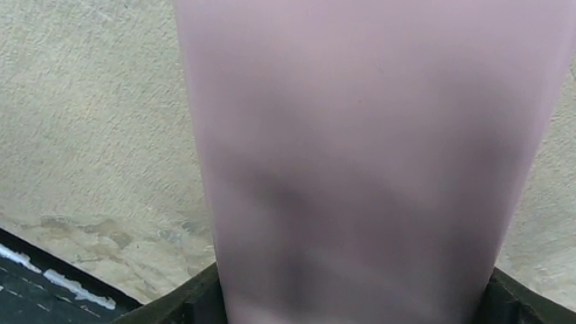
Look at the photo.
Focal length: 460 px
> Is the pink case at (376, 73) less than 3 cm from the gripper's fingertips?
No
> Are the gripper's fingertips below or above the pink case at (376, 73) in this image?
Below
